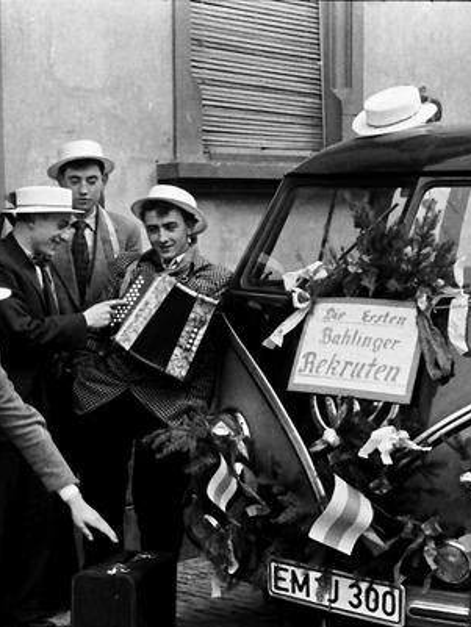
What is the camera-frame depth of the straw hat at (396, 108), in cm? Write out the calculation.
Edges: (350, 124), (440, 104)
True size across the view ≈ 39.3 cm
Apparent size = √((440 - 350)² + (124 - 104)²) = 92 px
Focal length ≈ 1450 px
Depth = focal length × true size / apparent size = 1450 × 39.3 / 92 = 619.4 cm
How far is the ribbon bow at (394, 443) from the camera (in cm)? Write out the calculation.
Edges: (357, 455), (428, 449)
True size across the view ≈ 25.6 cm
Apparent size = √((428 - 357)² + (455 - 449)²) = 71 px
Depth = focal length × true size / apparent size = 1450 × 25.6 / 71 = 522.8 cm
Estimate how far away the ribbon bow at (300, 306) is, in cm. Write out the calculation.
Edges: (316, 261), (270, 349)
True size across the view ≈ 39.9 cm
Apparent size = √((316 - 270)² + (349 - 261)²) = 99 px
Depth = focal length × true size / apparent size = 1450 × 39.9 / 99 = 584.4 cm
